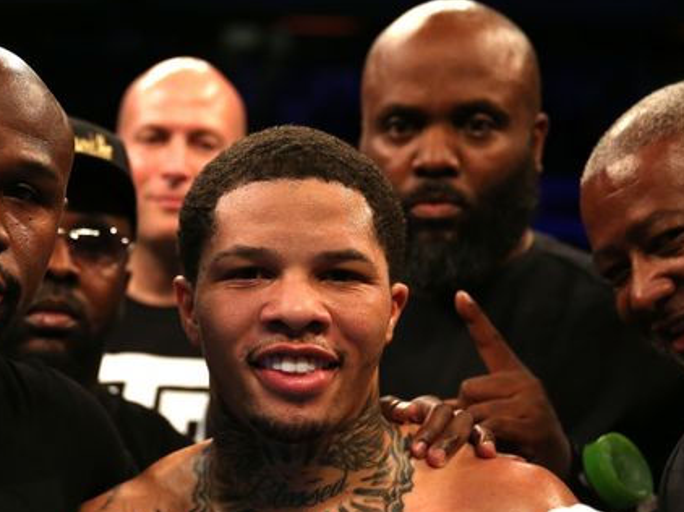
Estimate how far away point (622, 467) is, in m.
2.193
